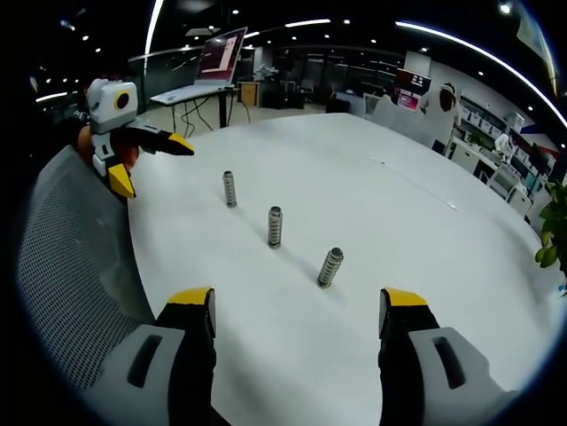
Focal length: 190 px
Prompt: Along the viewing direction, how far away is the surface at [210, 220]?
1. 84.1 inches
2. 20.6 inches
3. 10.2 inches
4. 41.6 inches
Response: 3

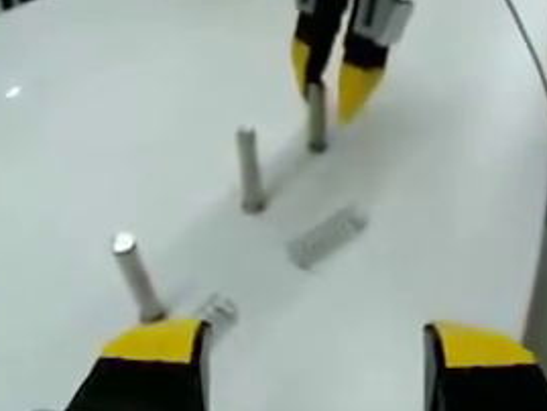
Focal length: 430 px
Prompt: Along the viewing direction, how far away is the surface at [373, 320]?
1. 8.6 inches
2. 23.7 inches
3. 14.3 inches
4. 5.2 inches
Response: 1

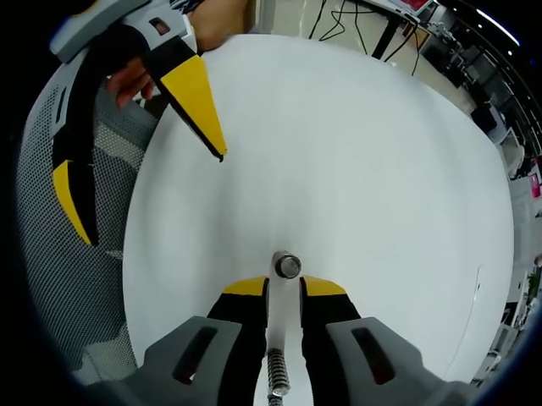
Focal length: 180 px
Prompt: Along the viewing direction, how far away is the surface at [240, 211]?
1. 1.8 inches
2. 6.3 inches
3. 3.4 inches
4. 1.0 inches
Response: 2

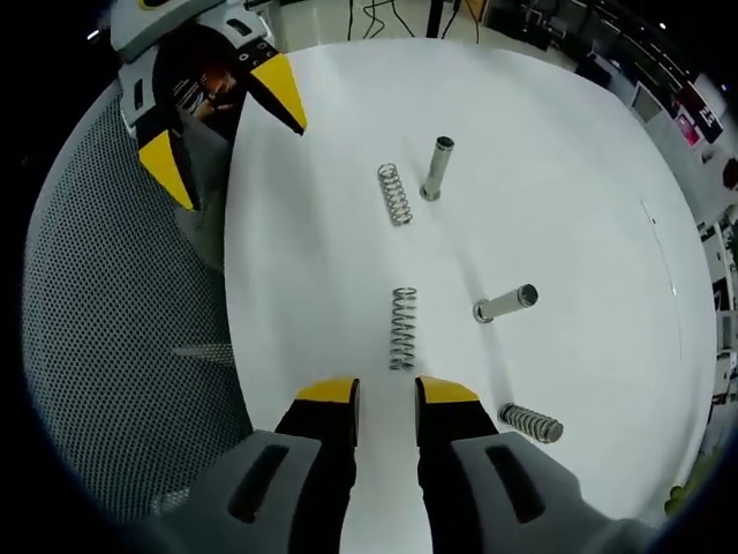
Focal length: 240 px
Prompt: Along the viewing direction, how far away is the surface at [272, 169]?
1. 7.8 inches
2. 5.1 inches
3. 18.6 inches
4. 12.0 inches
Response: 1

